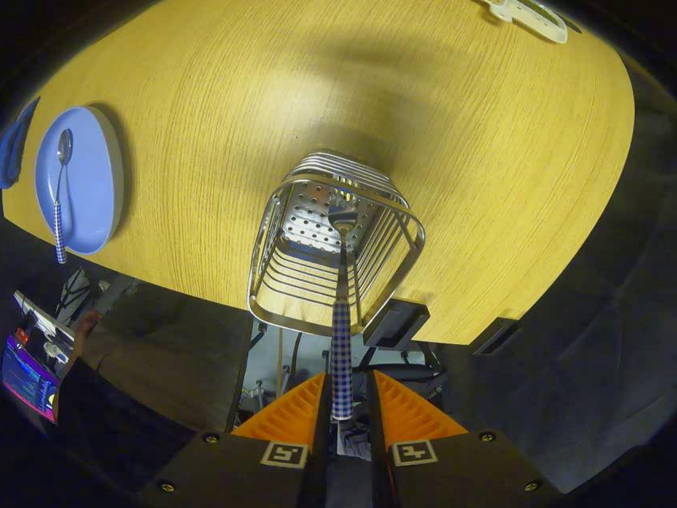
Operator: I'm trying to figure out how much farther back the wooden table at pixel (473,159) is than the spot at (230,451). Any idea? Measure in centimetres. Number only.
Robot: 13.8
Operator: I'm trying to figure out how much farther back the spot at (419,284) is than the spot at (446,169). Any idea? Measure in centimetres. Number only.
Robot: 7.3
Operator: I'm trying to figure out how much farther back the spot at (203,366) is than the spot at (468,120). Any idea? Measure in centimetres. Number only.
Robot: 20.8
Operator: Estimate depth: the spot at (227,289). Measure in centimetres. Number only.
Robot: 27.8
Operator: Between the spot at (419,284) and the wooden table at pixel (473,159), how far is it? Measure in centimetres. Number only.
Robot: 15.9
